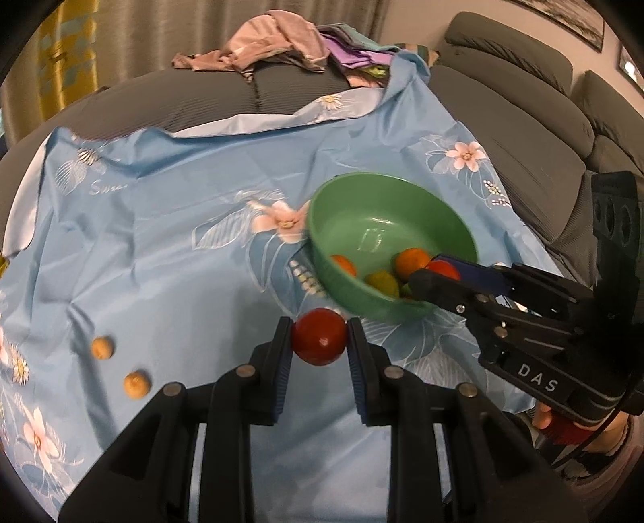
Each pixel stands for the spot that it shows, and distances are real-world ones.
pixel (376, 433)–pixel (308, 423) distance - 6.0cm
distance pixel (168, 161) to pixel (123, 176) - 10.6cm
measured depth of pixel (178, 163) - 42.2cm
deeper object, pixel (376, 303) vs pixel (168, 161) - pixel (168, 161)
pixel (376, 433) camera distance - 17.1cm
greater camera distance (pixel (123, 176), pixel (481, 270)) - pixel (123, 176)
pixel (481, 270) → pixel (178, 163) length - 54.2cm
